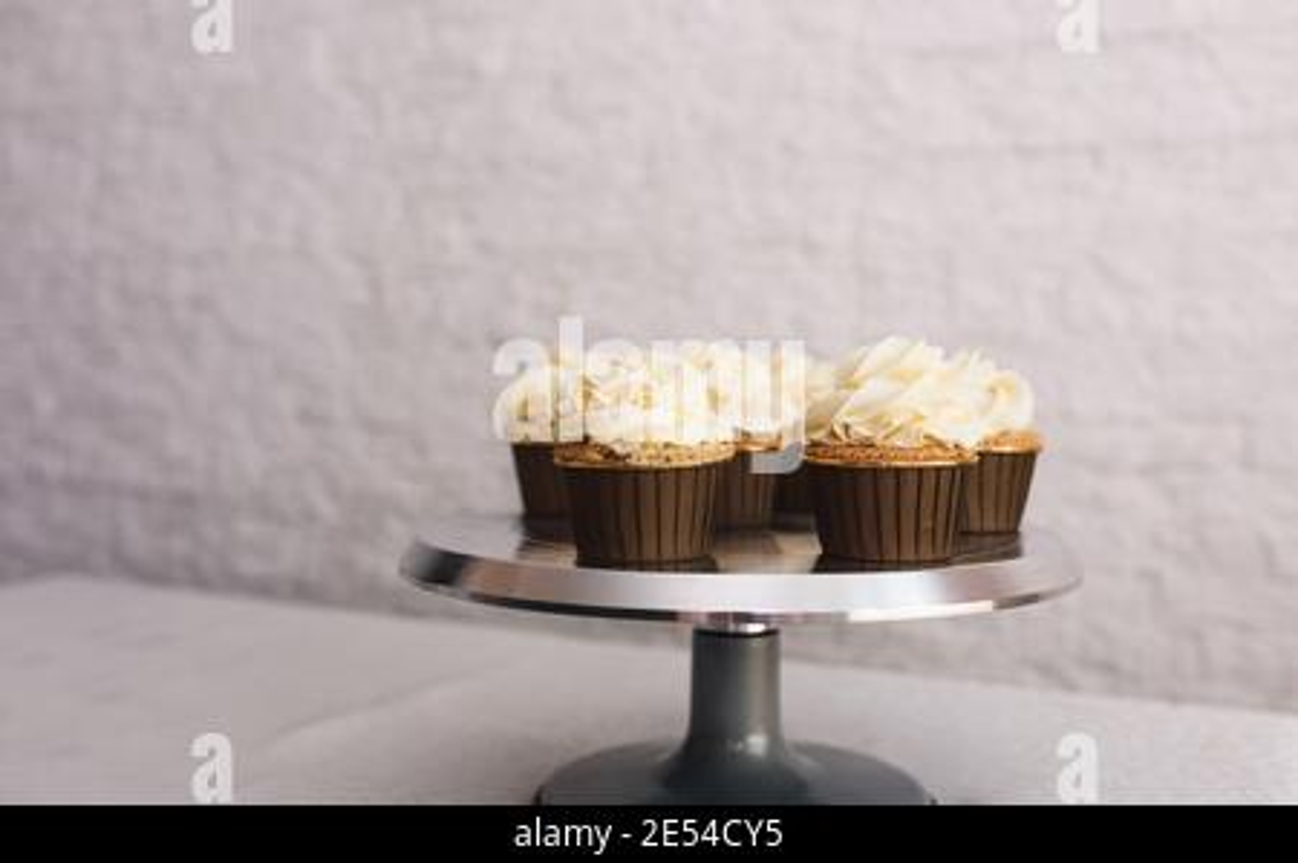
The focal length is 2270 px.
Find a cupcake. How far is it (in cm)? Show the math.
Pixel: (889, 457)
Edge pixels: (884, 564), (898, 339)
Apparent size = √((898 − 884)² + (564 − 339)²) = 225 px
Physical size ≈ 9.2 cm
Distance from the camera = focal length × physical size ÷ apparent size = 2270 × 9.2 ÷ 225 = 92.8 cm
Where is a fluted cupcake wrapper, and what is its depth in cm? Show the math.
Pixel: (641, 515)
Edge pixels: (572, 518), (713, 509)
Apparent size = √((713 − 572)² + (518 − 509)²) = 141 px
Physical size ≈ 5.6 cm
Distance from the camera = focal length × physical size ÷ apparent size = 2270 × 5.6 ÷ 141 = 90.2 cm
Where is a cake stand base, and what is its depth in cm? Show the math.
Pixel: (731, 748)
Edge pixels: (537, 792), (918, 783)
Apparent size = √((918 − 537)² + (792 − 783)²) = 381 px
Physical size ≈ 16.4 cm
Distance from the camera = focal length × physical size ÷ apparent size = 2270 × 16.4 ÷ 381 = 97.7 cm
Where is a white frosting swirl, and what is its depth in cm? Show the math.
Pixel: (901, 399)
Edge pixels: (811, 405), (982, 393)
Apparent size = √((982 − 811)² + (405 − 393)²) = 171 px
Physical size ≈ 7.0 cm
Distance from the camera = focal length × physical size ÷ apparent size = 2270 × 7.0 ÷ 171 = 92.9 cm
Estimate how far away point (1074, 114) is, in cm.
123.0
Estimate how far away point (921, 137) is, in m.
1.27
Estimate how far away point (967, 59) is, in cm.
125.5
